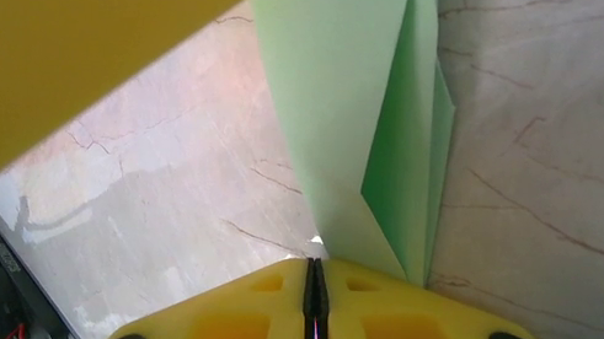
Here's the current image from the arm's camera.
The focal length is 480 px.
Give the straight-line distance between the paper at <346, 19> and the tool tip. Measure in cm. ~5.2 centimeters.
